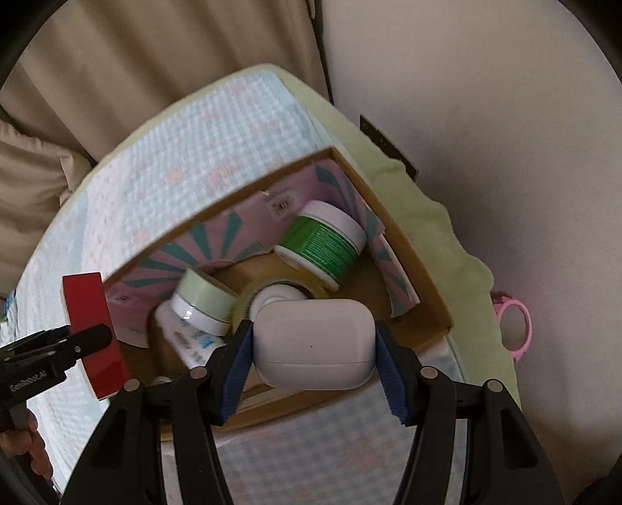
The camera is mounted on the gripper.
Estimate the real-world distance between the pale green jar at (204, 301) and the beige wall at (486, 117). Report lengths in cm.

42.5

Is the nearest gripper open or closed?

Closed around a white case

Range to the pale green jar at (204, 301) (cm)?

19.9

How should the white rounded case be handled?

Grip its sides gently

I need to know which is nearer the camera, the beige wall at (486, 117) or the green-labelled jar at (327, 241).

green-labelled jar

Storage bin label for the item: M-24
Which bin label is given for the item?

The item should go in the bin labelled M-24.

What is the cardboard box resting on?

It rests on a surface covered with a pale blue checked cloth.

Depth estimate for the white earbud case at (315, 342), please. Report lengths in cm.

9.9

